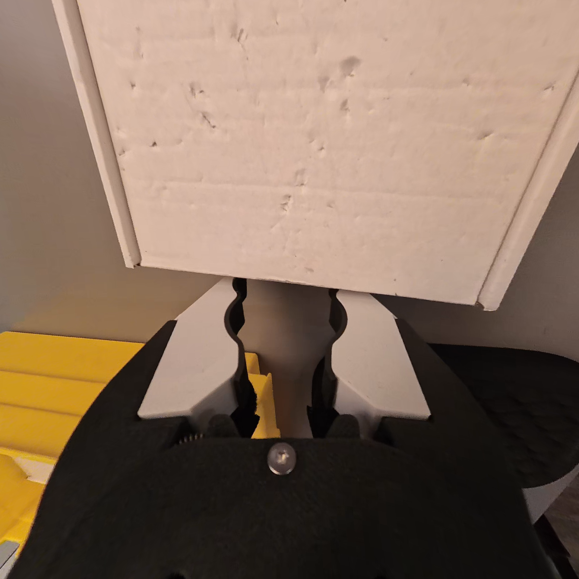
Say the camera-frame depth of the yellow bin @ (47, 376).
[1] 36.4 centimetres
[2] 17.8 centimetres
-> 2
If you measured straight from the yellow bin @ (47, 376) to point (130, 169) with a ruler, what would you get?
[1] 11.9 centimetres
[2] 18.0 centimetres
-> 2
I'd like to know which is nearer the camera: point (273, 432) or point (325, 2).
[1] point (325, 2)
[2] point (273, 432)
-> 1
